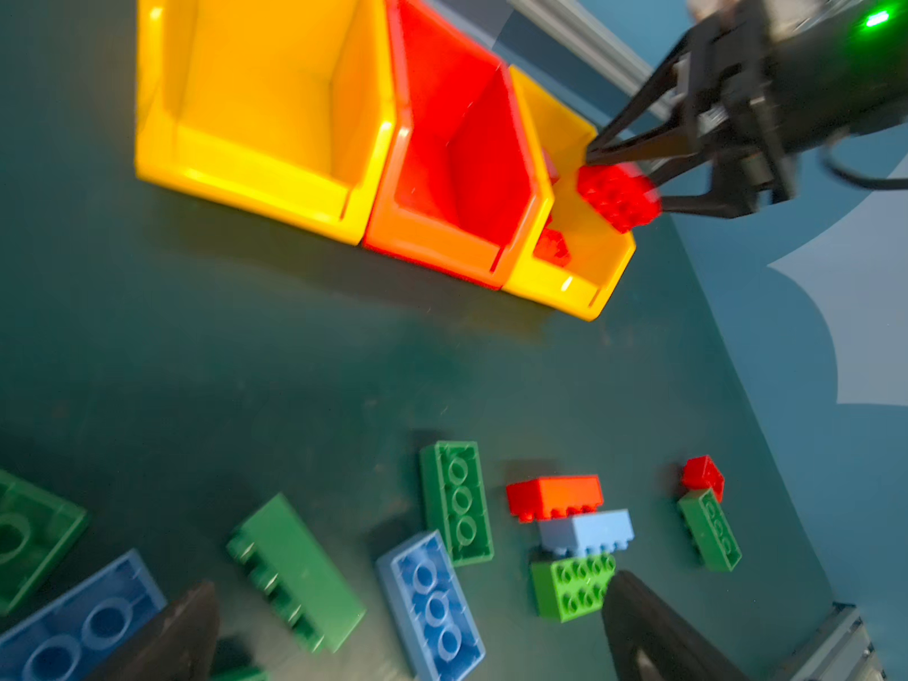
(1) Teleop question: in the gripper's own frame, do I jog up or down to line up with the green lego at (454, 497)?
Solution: down
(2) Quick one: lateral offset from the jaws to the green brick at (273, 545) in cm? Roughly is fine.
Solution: 5 to the left
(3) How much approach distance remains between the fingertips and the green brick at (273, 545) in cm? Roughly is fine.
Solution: 5
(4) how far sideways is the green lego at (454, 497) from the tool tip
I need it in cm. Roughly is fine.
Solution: 3 to the right
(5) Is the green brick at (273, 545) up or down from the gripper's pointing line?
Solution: down
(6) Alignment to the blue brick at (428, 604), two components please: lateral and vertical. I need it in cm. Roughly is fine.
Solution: 1 to the right and 10 down
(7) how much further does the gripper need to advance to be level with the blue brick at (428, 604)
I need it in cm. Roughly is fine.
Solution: 6
